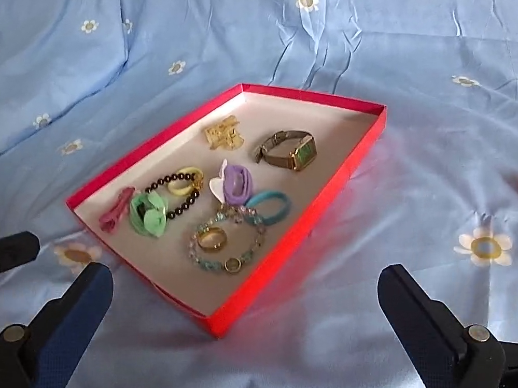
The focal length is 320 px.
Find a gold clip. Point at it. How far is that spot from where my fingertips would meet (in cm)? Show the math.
Where the fingertips would meet: pixel (245, 260), depth ≈ 12.9 cm
Gold clip: pixel (223, 131), depth ≈ 34.7 cm
Forward = object depth − fingertip depth = 34.7 − 12.9 = 21.8 cm
Right of the fingertips ≈ -2.2 cm
Down from the fingertips ≈ -8.2 cm
Straight-line distance = √(forward² + right² + down²) = √(21.8² + (-2.2)² + (-8.2)²) = 23.4 cm
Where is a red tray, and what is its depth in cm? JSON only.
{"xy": [361, 149], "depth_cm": 27.8}
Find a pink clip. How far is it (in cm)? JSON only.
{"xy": [114, 214], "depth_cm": 28.1}
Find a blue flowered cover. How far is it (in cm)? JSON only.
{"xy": [288, 24], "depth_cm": 56.5}
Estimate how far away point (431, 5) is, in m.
0.44
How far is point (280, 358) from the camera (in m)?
0.15
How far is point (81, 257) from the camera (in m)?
0.25
